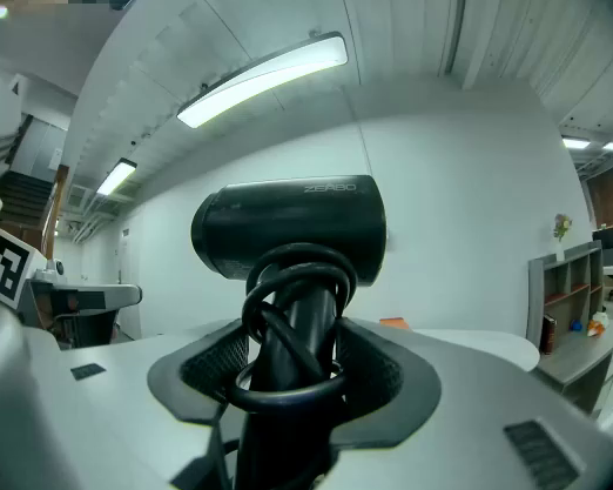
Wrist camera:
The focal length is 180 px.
Give me the depth of point column 284, row 161. Report lengths in centimeters. Answer: 130.4 cm
Give me the depth of point column 278, row 284. Report lengths in centimeters. Answer: 8.9 cm
Give me the depth of point column 455, row 237. Report lengths in centimeters. Answer: 90.1 cm
Give me the depth of point column 172, row 208. Report lengths in centimeters. Answer: 174.6 cm
Give me the depth of point column 183, row 182. Report lengths in centimeters. Answer: 171.9 cm
